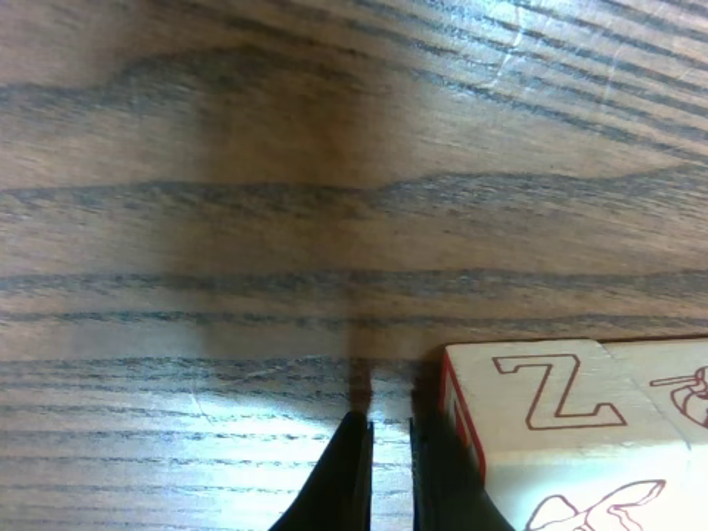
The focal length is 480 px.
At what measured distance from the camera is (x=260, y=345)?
0.089 metres

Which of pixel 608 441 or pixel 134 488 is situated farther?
pixel 134 488

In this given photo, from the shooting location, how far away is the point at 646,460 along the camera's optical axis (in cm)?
6.3

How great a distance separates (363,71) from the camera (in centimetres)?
7.1

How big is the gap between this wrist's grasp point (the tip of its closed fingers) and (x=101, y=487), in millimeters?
59

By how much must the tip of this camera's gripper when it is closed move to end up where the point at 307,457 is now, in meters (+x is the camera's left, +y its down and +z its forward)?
(0.015, 0.006, 0.005)

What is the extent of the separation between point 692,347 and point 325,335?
0.070 meters

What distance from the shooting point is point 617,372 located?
7.8 cm

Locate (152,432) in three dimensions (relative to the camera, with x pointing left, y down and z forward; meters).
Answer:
(0.039, 0.033, 0.096)

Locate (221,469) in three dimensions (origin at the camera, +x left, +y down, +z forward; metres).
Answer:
(0.027, 0.042, 0.101)

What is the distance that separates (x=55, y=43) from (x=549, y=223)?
0.079 m

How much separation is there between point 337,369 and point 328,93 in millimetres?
49

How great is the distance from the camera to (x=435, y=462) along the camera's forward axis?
7.1 cm

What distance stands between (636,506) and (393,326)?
0.152 feet

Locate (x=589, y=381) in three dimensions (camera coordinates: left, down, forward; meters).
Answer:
(-0.039, 0.019, 0.076)

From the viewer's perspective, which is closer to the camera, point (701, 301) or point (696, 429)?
point (696, 429)

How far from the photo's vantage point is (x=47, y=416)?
9.4 centimetres

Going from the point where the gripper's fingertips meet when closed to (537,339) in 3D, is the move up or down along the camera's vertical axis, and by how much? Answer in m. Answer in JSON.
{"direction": "up", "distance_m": 0.020}

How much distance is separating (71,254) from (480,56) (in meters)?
0.072

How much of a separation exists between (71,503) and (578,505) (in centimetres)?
9.9

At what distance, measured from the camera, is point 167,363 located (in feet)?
0.295

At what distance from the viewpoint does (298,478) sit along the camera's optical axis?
103mm

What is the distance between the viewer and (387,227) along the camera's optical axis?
0.080 meters

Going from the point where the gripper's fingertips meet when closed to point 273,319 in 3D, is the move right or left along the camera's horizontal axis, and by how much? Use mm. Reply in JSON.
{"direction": "left", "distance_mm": 20}

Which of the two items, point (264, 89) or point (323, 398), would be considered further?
point (323, 398)
